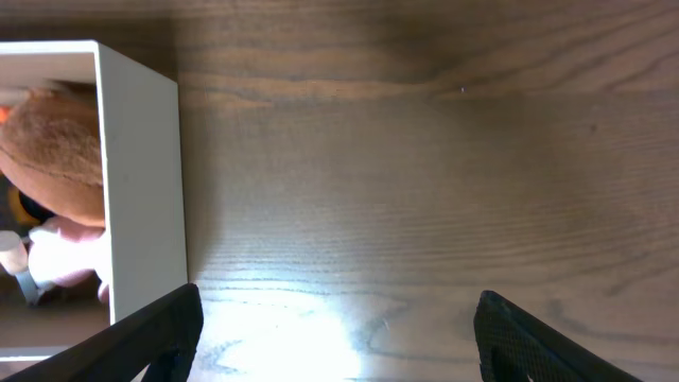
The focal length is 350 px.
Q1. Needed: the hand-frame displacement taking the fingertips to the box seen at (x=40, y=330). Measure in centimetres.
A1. 20.7 cm left / 11.7 cm down / 10.2 cm forward.

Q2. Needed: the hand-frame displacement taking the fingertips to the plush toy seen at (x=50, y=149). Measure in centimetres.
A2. 17.5 cm left / 0.8 cm up / 12.6 cm forward.

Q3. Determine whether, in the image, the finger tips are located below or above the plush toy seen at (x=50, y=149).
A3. Below.

